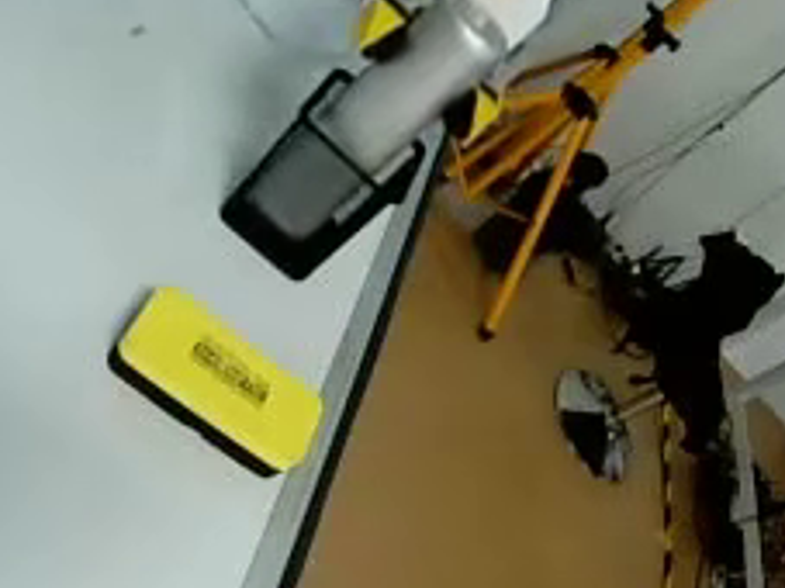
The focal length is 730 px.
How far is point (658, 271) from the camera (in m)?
2.898
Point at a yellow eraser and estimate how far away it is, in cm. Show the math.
Pixel: (178, 354)
Endpoints: (135, 321), (306, 450)
Apparent span = √((306 − 135)² + (450 − 321)²) = 214 px
True span ≈ 10.9 cm
Distance = focal length × true span ÷ apparent span = 730 × 10.9 ÷ 214 = 37.2 cm
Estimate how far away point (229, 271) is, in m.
0.436
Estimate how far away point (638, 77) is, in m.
2.480
